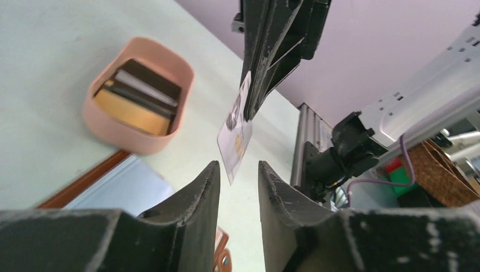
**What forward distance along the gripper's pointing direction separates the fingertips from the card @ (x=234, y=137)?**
Something like 2.1cm.

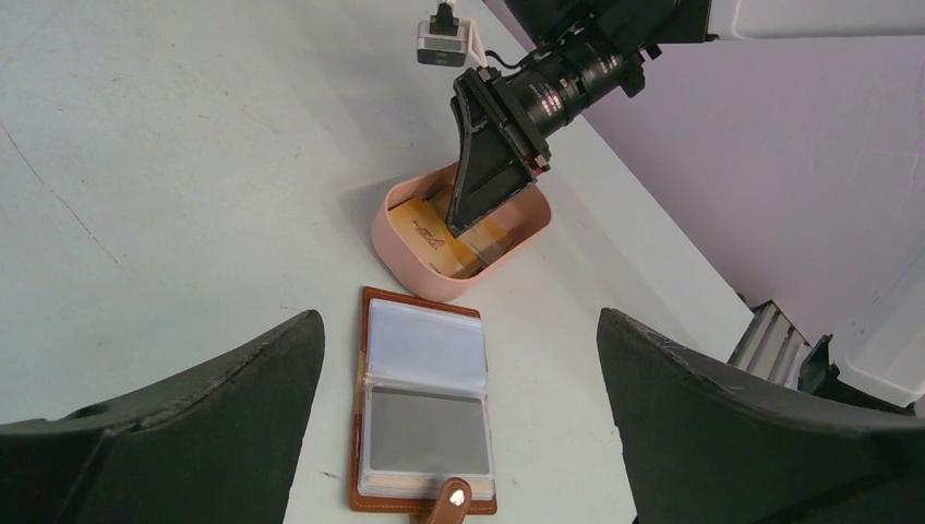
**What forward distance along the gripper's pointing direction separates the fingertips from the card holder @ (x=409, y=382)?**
Something like 6.4cm.

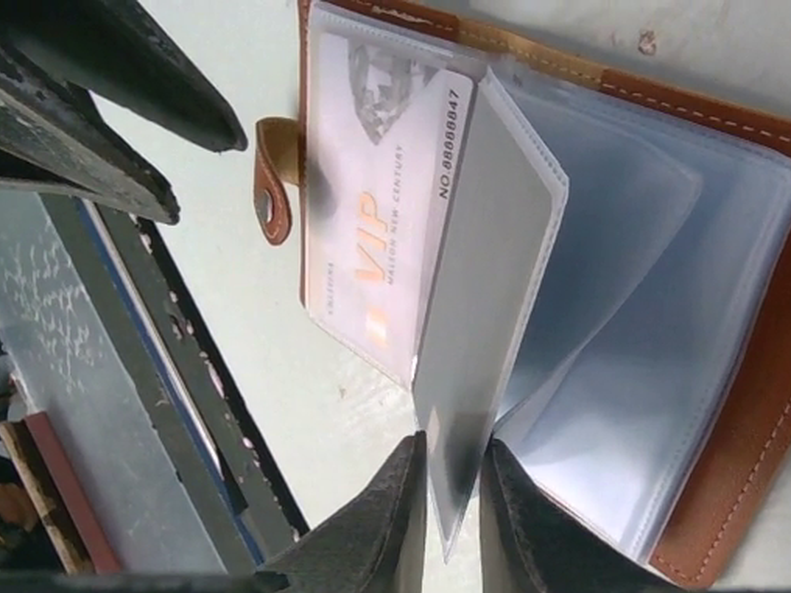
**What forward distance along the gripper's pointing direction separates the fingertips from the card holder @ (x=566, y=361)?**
Something like 1.4cm.

